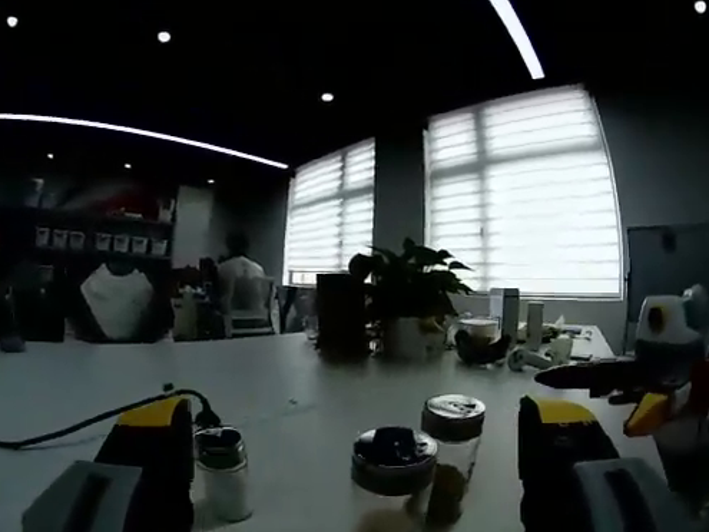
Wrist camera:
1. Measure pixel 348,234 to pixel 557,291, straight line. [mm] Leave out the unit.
2399
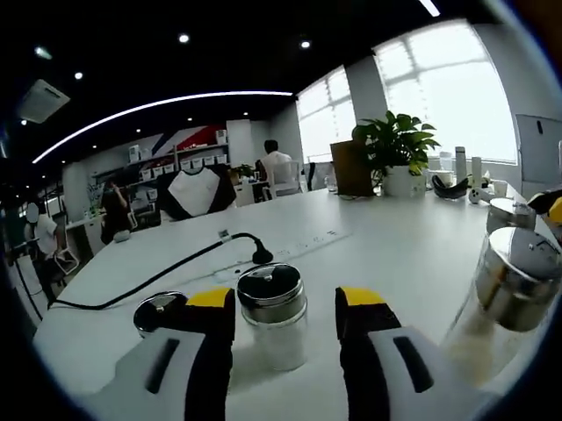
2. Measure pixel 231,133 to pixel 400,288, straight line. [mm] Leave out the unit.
5314
